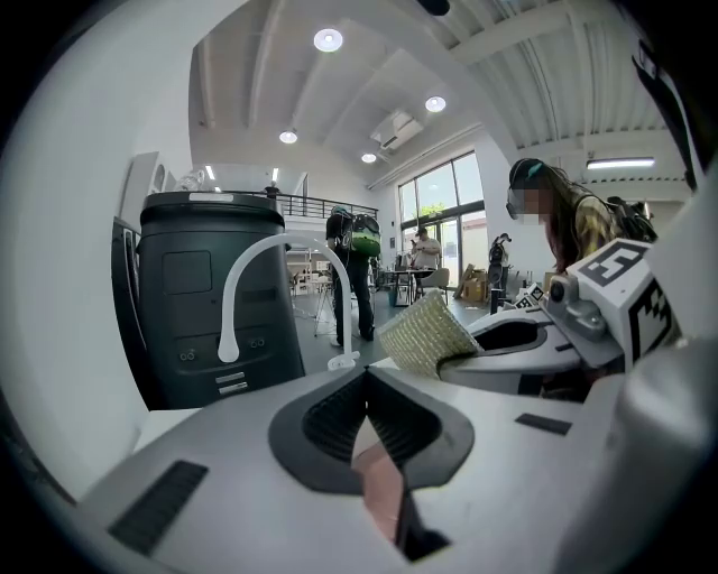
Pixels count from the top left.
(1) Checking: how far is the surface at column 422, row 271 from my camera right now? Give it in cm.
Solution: 289.3 centimeters
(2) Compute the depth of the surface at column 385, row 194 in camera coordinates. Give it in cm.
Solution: 663.8 centimeters
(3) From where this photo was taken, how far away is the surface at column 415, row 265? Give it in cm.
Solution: 338.4 centimeters
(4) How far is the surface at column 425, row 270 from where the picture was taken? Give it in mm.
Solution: 2909 millimeters
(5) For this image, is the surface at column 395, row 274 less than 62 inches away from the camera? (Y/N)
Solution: N
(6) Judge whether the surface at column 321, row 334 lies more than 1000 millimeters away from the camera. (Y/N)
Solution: Y
